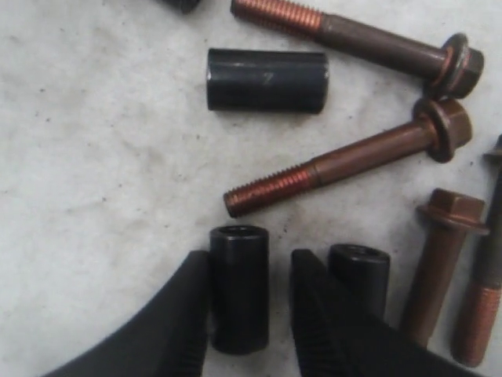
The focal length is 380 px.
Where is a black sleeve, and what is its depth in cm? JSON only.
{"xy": [239, 301], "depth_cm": 10.5}
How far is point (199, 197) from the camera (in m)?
0.12
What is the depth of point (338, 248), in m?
0.12
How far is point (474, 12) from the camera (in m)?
0.12
